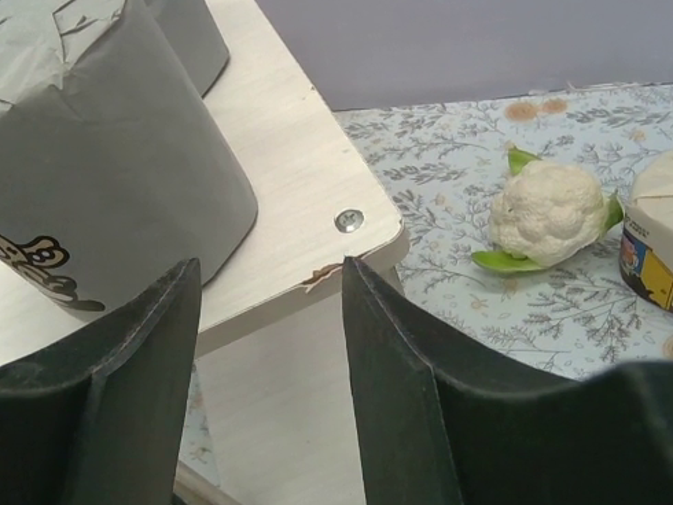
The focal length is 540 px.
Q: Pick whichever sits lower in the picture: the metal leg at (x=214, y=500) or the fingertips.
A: the metal leg at (x=214, y=500)
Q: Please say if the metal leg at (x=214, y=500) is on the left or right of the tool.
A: left
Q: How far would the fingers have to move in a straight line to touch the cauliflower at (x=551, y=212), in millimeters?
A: 439 mm
